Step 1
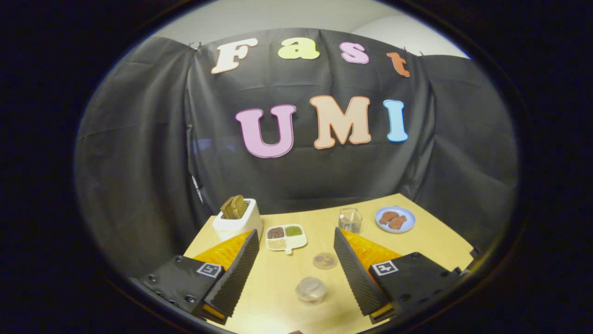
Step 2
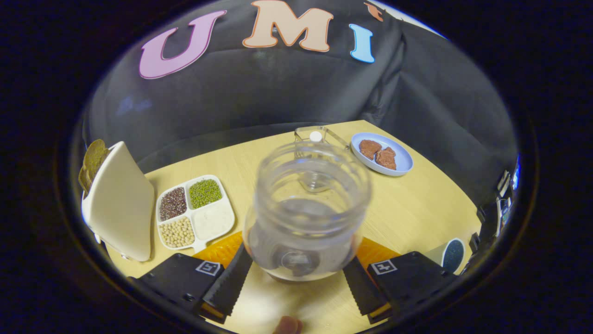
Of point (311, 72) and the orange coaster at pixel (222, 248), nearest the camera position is the orange coaster at pixel (222, 248).
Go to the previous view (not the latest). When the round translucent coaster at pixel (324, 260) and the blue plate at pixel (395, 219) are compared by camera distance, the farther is the blue plate.
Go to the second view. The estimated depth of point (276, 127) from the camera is 54 centimeters.
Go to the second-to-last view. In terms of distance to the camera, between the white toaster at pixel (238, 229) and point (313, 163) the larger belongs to point (313, 163).
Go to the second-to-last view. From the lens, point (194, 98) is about 62 centimeters away.
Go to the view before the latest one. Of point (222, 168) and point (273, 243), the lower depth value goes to point (273, 243).
